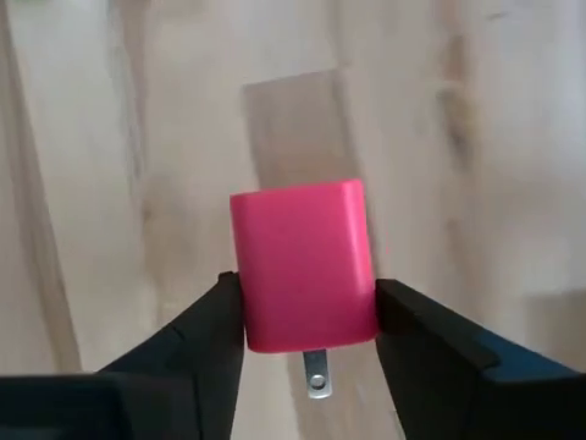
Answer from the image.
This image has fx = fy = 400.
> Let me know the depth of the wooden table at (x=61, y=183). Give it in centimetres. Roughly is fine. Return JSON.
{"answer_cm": 16}
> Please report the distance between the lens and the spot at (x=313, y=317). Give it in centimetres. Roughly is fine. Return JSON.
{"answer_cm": 9}
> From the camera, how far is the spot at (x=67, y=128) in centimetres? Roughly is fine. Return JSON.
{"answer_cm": 15}
